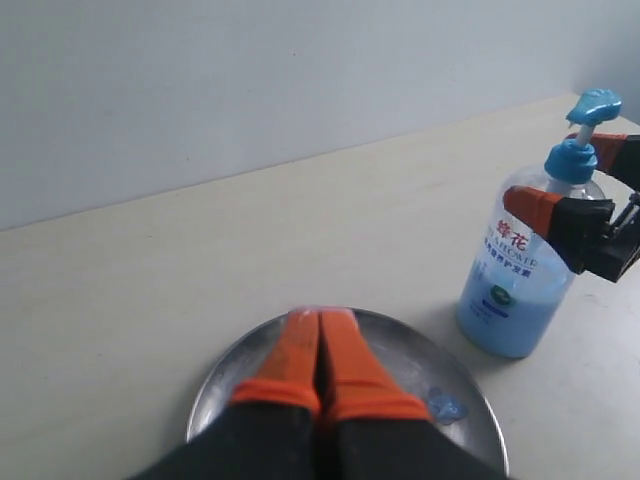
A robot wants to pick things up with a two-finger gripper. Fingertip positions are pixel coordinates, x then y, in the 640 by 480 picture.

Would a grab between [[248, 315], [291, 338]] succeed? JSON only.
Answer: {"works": false, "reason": "off_balance"}

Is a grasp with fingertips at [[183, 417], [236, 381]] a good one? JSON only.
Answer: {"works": false, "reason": "finger_hits_object"}

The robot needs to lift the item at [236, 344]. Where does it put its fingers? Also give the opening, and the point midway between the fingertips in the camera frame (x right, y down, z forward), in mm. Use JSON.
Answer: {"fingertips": [[190, 369], [238, 420]], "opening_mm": 69, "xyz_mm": [-92, 155, 435]}

